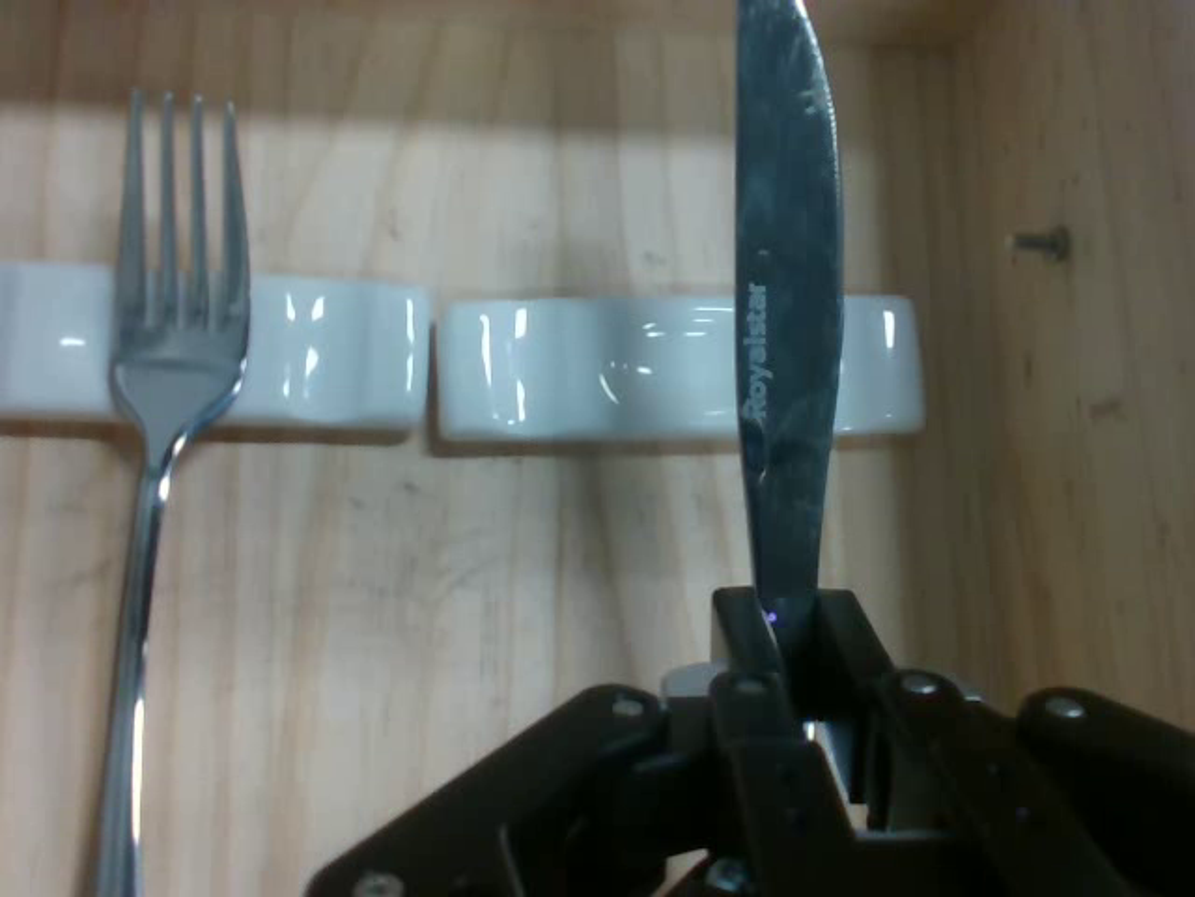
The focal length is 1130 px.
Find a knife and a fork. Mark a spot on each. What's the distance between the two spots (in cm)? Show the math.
Knife: at (785, 318), depth: about 17.4 cm
Fork: at (165, 374), depth: about 23.8 cm
Gap in the image plane: about 12.0 cm
Depth gap = 23.8 - 17.4 = 6.4 cm
Total distance = sqrt(gap in the image plane^2 + depth gap^2) = sqrt(12.0^2 + 6.4^2) = 13.6 cm
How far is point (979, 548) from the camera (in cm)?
27.1
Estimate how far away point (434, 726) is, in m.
0.25
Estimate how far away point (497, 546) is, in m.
0.26
